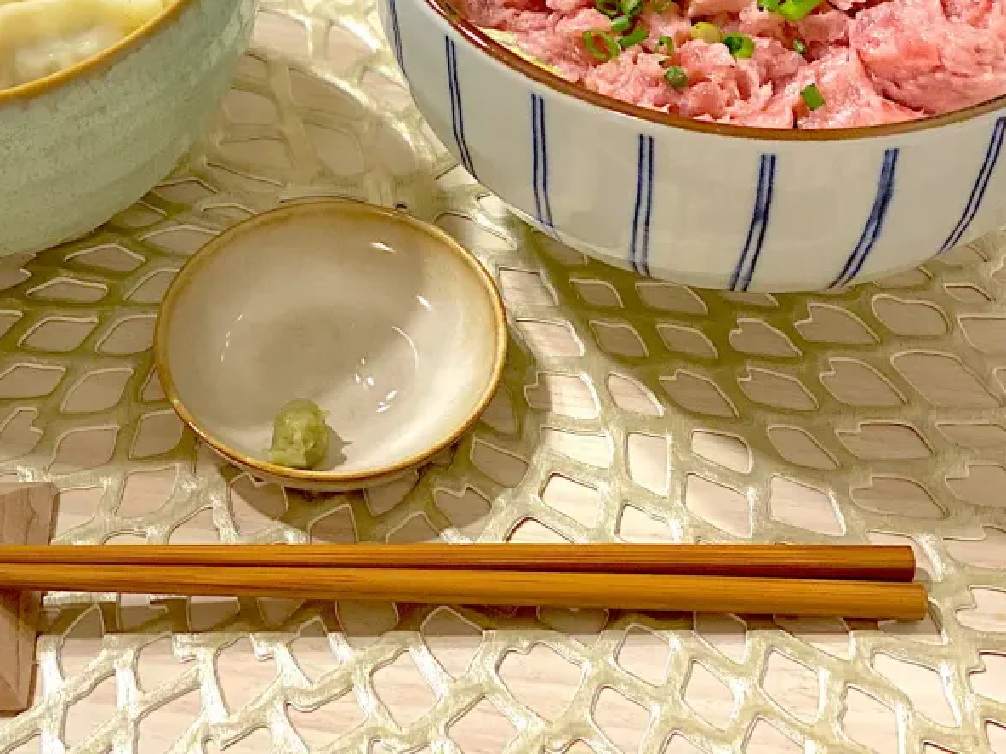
Input: Guess how far the small ceramic dish is from the lens.
Output: 47.8 centimetres
Input: Depth to the wooden chopsticks, please.
Output: 43.1 centimetres
Input: So how far away from us is the spot at x=664, y=482 in this picture?
Output: 45.7 centimetres
Input: Is the spot at x=445, y=43 nearer than 20 centimetres to the camera or not? True or false?
Output: False
Input: Depth reading at the spot at x=342, y=317?
Output: 48.1 centimetres
